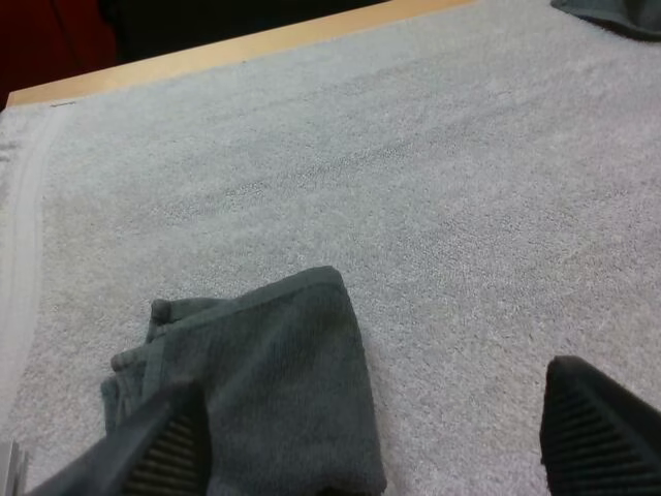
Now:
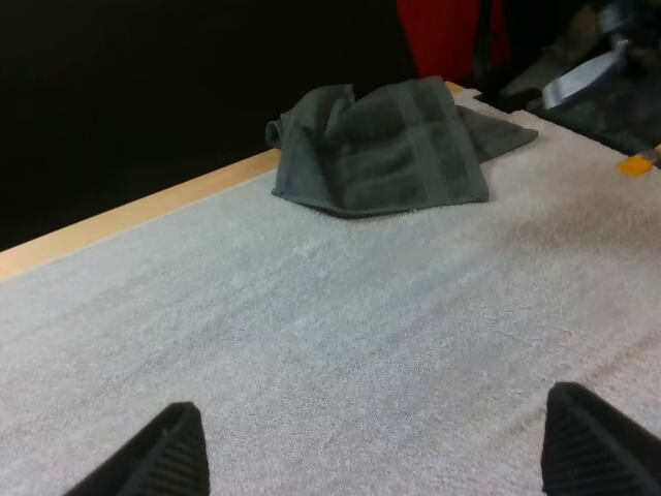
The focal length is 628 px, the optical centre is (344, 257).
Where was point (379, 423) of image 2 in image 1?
[637, 254]
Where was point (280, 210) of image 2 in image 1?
[557, 22]
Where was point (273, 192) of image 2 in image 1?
[552, 3]
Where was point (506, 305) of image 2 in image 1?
out of view
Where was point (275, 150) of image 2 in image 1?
out of view
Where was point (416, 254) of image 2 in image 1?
out of view
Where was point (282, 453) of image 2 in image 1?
[513, 260]
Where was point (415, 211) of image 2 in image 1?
out of view
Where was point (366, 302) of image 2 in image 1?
[646, 127]
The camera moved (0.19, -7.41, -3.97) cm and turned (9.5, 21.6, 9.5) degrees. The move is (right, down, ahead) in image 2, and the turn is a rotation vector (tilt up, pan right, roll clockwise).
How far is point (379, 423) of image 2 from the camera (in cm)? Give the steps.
Same point in image 1: (637, 254)
Lens distortion: small
Corrected for the turn = (637, 254) rotated by (-9.5, -21.6, -9.5) degrees = (387, 329)
Shift in y = 329 - 423 = -94 px
Pixels from centre = 329 - 257 = 72 px
Depth = (focal length × move down - pixels from centre × move ahead) / shift = (628 × (-7.41) - 72 × (-3.97)) / (-94) = (-4653.48 - (-285.84)) / (-94) = -4367.64 / (-94) = 46.5 cm
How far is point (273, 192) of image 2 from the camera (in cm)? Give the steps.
Same point in image 1: (552, 3)
Lens distortion: small
Corrected for the turn = (552, 3) rotated by (-9.5, -21.6, -9.5) degrees = (272, 116)
Shift in y = 116 - 192 = -76 px
Pixels from centre = 116 - 257 = -141 px
Depth = (focal length × move down - pixels from centre × move ahead) / shift = (628 × (-7.41) - (-141) × (-3.97)) / (-76) = (-4653.48 - 559.77) / (-76) = -5213.25 / (-76) = 68.6 cm
